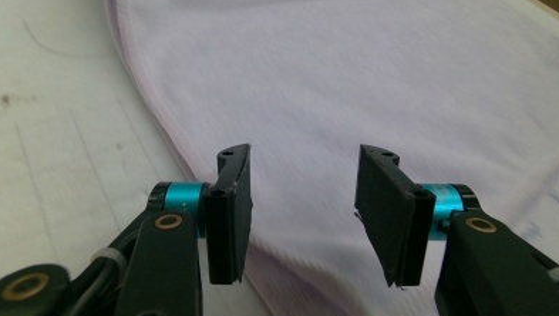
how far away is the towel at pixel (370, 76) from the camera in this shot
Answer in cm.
The range from the camera to the towel at pixel (370, 76) is 20.0 cm.
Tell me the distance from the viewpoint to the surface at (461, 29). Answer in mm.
From where the picture was taken, the surface at (461, 29) is about 273 mm away.
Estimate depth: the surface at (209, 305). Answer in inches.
The camera is separated from the surface at (209, 305) by 4.1 in.
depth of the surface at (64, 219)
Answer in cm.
The camera sees the surface at (64, 219) at a depth of 10.7 cm.
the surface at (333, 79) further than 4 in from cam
yes
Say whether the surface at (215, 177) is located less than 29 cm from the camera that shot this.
yes
